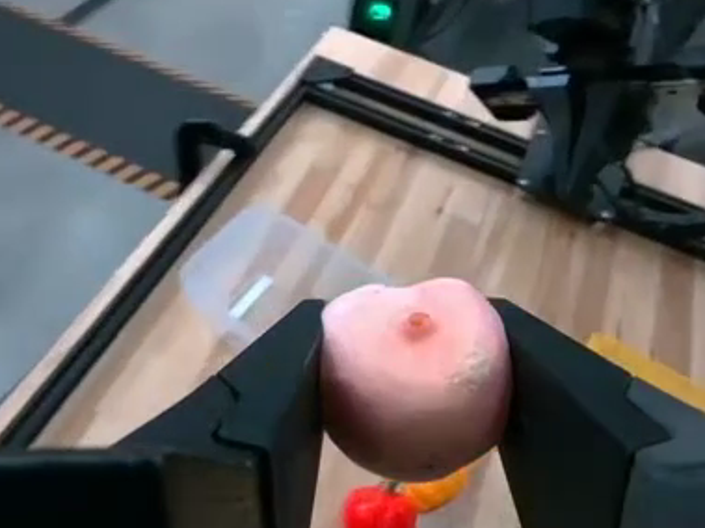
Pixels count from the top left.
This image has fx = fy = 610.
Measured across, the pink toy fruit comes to 27 mm.
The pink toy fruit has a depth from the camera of 85 mm.
